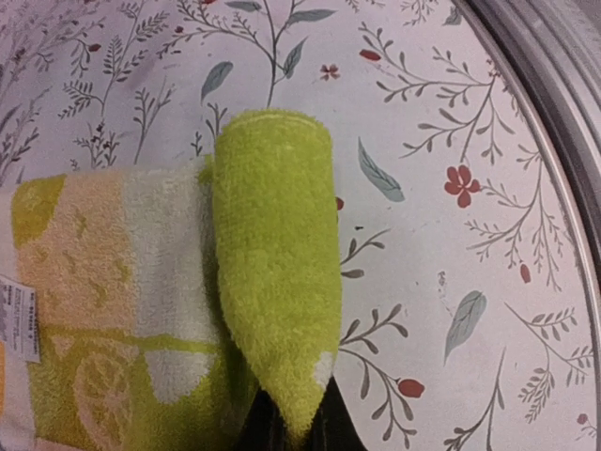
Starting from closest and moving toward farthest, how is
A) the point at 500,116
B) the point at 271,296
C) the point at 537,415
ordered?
the point at 271,296 → the point at 537,415 → the point at 500,116

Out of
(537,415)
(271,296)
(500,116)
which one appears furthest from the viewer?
(500,116)

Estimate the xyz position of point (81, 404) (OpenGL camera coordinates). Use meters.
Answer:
(-0.082, -0.069, -0.088)

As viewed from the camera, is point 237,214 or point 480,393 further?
point 480,393

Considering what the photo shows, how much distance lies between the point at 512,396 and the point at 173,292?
0.456ft

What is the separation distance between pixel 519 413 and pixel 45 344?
0.648 feet

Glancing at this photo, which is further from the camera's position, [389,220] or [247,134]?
[389,220]

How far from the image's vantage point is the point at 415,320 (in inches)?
4.37

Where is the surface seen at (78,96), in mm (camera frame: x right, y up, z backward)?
(-125, 71, -144)

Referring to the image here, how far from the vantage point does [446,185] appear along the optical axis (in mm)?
126

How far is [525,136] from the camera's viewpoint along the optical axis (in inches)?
5.26

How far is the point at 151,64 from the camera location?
0.485 ft

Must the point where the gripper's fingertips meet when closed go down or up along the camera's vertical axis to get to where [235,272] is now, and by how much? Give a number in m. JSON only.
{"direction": "up", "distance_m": 0.039}

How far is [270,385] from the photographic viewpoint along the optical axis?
0.224ft

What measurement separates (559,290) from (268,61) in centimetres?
17.9

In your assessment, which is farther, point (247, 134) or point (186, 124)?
point (186, 124)

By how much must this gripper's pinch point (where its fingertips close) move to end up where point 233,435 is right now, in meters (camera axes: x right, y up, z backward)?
(-0.021, -0.018, 0.007)

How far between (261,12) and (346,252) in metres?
0.142

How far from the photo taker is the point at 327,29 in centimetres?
15.2

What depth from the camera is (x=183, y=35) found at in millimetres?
153

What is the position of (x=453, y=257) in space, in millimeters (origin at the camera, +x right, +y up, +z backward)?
(62, -15, -117)

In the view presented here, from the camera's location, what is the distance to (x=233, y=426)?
87 mm

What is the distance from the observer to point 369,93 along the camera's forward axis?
139mm

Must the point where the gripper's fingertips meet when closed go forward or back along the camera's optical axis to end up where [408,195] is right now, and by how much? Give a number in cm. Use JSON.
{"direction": "forward", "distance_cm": 3.1}

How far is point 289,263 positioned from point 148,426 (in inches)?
3.01

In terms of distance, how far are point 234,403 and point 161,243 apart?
0.185 feet

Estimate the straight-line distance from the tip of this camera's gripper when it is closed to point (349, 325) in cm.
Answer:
2.9
